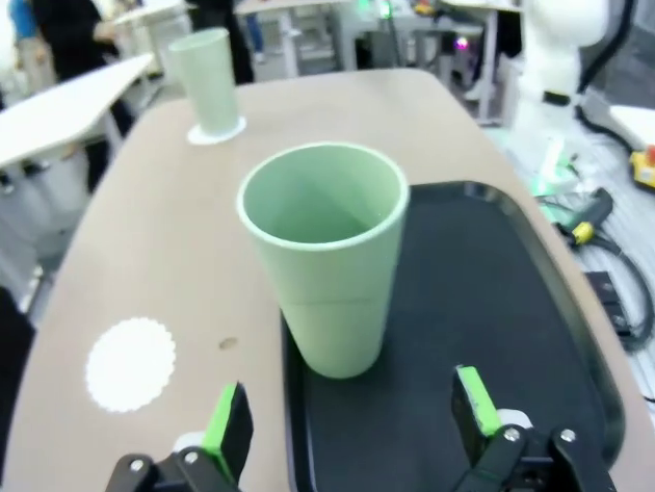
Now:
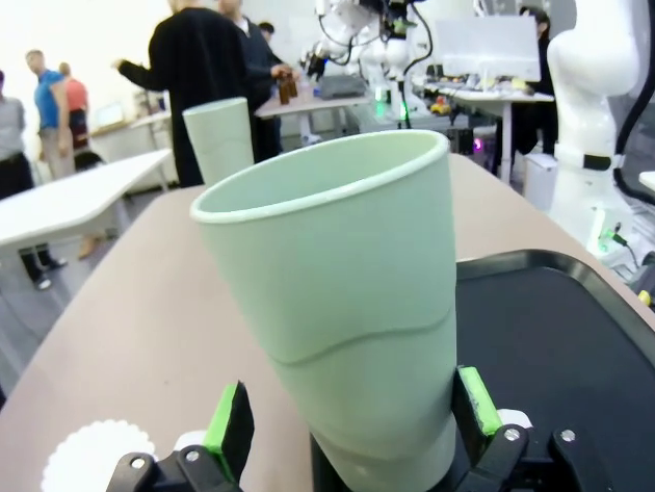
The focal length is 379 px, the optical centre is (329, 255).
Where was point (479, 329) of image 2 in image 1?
[412, 247]
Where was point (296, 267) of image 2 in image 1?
[266, 249]
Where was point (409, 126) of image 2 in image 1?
[391, 26]
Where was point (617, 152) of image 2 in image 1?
[578, 91]
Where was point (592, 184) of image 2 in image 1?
[550, 117]
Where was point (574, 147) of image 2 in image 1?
[535, 82]
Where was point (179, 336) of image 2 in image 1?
[180, 248]
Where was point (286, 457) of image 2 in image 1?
[265, 339]
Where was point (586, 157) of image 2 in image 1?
[546, 93]
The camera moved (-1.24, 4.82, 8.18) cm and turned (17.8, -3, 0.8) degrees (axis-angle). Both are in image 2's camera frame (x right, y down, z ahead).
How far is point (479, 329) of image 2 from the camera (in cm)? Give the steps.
In image 1: (412, 247)
Lens distortion: too large to triangulate
Depth by eye ≈ 27.4 cm
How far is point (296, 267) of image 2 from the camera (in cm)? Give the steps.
In image 1: (266, 249)
Lens distortion: small
Corrected for the turn = (266, 249) rotated by (-17.8, 3, -0.8) degrees = (285, 371)
Parallax in y = 371 − 267 = 104 px
Pixels from centre = 371 − 255 = 116 px
Depth = (focal length × move down − pixels from centre × move ahead) ÷ parallax = (379 × 4.82 − 116 × 8.18) ÷ 104 = (1826.78 − 948.88) ÷ 104 = 877.9 ÷ 104 = 8.4 cm
